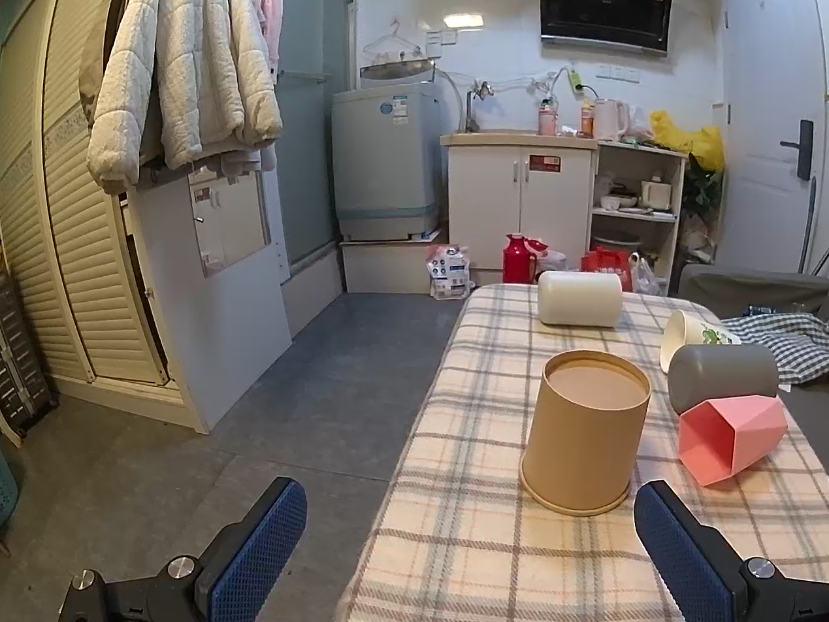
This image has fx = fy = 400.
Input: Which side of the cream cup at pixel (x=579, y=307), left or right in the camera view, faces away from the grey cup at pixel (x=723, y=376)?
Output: left
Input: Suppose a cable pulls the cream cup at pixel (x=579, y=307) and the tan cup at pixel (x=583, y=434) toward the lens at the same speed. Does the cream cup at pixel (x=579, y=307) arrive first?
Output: no
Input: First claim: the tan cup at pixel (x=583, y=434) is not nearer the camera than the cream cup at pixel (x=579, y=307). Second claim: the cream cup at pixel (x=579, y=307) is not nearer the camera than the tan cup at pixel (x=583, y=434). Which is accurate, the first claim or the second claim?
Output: the second claim
